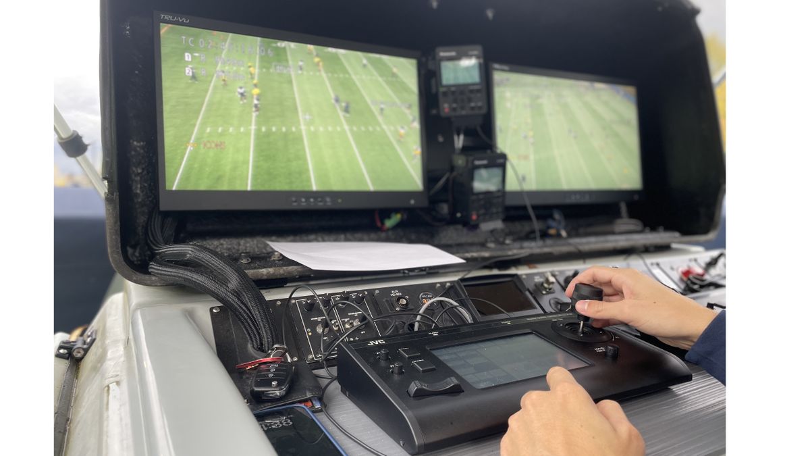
<question>Find the real distance, not the image one, between the white cable at pixel 445,300 and the black cable at pixel 210,278.
1: 33.3 inches
2: 12.8 inches
3: 20.6 inches</question>
<answer>2</answer>
